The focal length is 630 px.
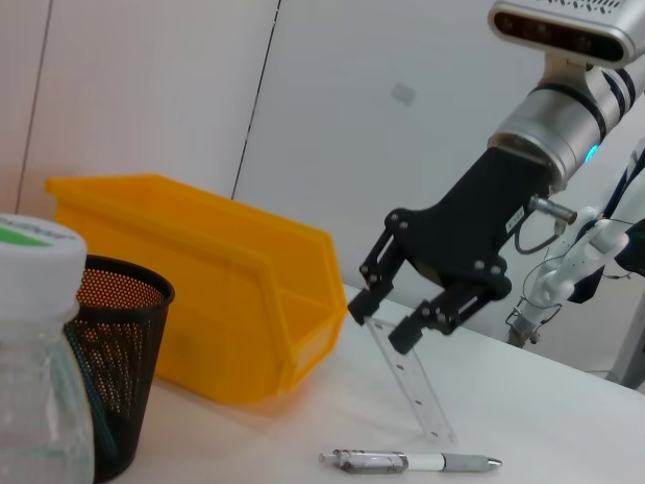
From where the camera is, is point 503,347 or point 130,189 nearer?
point 130,189

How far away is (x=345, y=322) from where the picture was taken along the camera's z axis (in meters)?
0.690

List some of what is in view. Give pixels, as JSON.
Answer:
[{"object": "ruler", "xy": [415, 380]}]

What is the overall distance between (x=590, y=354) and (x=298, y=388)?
2.148 m

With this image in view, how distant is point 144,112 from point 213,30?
0.468 ft

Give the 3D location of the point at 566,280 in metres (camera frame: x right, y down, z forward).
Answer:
(0.685, 0.107, 1.807)

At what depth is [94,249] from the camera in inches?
17.90

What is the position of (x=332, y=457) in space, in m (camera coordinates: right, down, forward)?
(0.007, 0.141, 0.417)

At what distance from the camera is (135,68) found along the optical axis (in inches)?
24.36

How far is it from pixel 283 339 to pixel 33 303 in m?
0.280

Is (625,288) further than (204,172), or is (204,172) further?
(625,288)

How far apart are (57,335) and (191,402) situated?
11.85 inches

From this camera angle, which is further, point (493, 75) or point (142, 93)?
point (493, 75)

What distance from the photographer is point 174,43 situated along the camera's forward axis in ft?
2.182

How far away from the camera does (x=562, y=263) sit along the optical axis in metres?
1.819

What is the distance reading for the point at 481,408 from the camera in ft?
1.877

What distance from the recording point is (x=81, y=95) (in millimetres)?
562

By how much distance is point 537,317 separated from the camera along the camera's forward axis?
185.9 cm
